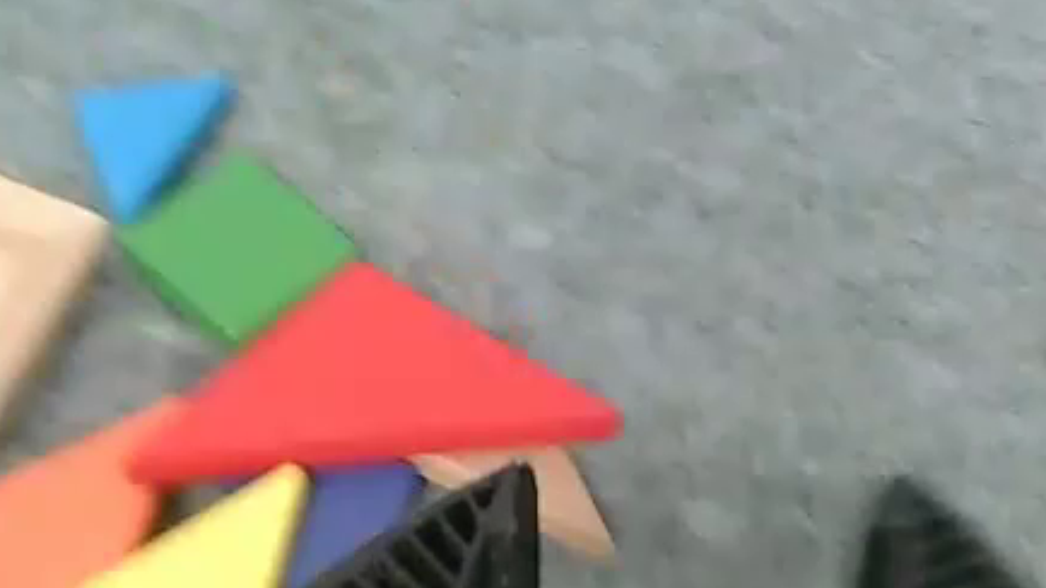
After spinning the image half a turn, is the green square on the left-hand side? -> No.
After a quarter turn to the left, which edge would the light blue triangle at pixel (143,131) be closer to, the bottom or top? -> Bottom.
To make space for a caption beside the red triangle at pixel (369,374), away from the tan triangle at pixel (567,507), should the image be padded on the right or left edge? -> Left.
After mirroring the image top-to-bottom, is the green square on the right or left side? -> Left.
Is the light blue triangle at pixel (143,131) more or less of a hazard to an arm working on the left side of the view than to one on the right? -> More.
